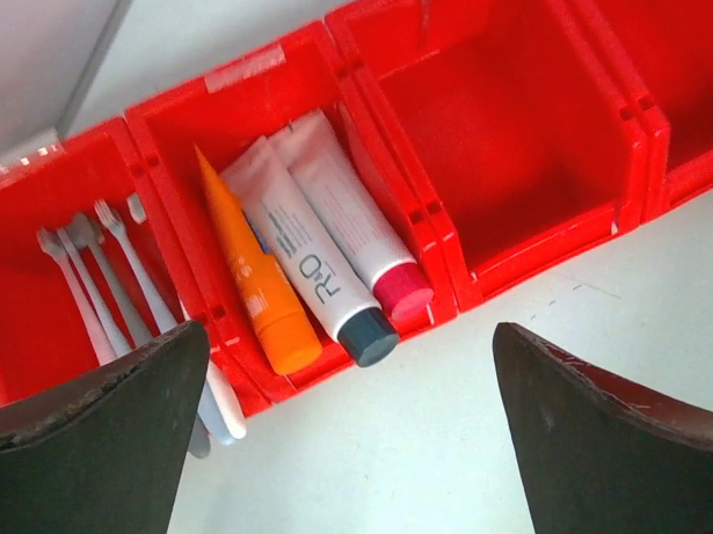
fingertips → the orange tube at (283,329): 0.114 m.
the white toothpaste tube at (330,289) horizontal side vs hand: Left.
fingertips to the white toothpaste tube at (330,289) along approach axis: 0.080 m.
